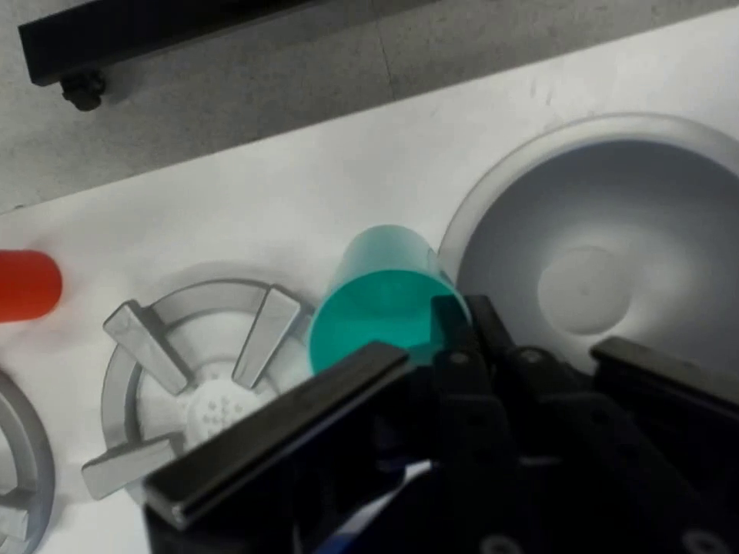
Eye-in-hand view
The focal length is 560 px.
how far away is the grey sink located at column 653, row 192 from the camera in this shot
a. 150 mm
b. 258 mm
b.
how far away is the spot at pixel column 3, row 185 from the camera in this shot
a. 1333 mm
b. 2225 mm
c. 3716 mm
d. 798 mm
d.
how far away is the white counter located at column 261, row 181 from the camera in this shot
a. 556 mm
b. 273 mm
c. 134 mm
b.
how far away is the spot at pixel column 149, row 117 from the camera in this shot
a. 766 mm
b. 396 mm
a.
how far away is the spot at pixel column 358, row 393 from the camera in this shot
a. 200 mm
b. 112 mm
b.
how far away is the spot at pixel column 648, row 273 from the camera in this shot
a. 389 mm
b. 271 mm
b.
